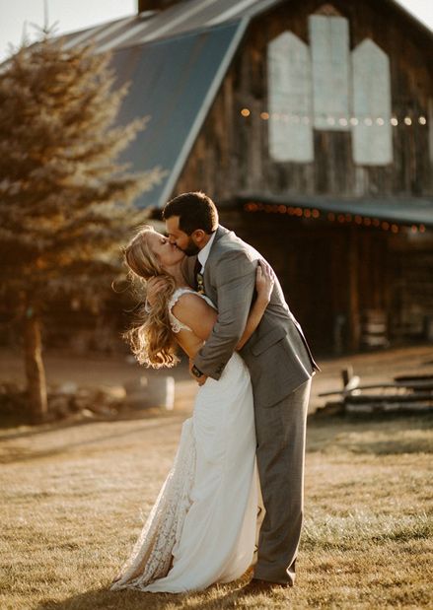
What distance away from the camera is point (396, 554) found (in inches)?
236

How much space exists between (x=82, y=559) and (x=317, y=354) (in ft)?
56.8

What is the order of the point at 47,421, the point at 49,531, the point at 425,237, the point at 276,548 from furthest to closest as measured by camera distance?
the point at 425,237, the point at 47,421, the point at 49,531, the point at 276,548

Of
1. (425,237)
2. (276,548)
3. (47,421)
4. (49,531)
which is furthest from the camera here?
(425,237)

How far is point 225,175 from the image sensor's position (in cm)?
2369

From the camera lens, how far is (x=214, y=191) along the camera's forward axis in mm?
23438

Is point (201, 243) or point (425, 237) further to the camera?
point (425, 237)

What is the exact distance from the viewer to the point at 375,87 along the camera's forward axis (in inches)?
1003

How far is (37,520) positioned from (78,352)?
1762cm

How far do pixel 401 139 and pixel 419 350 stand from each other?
603 cm

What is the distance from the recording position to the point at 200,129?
23.0 meters

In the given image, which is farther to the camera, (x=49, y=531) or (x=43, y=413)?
(x=43, y=413)

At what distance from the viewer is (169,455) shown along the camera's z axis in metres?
12.2

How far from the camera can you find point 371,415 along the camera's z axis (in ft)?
45.3

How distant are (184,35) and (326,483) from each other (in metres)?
18.2

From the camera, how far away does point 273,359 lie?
544 centimetres

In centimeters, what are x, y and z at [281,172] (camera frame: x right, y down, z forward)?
(150, -304, 2455)

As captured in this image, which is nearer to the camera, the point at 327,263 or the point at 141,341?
the point at 141,341

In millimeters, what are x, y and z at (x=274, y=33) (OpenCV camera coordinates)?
(1329, -6216, 24344)

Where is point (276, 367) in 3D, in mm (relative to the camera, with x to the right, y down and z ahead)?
(306, 316, 5430)

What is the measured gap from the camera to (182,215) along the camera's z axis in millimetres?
5414

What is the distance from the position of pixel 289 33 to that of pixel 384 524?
1931 centimetres

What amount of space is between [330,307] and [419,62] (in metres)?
6.51
